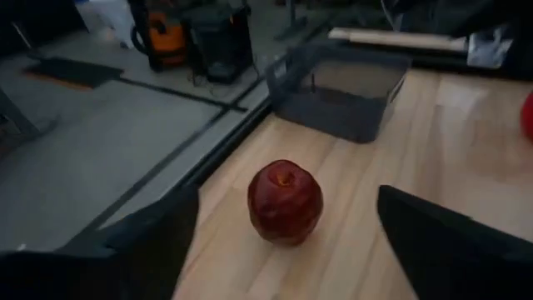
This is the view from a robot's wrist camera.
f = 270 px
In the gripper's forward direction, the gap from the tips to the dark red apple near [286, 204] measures 10.5 centimetres.
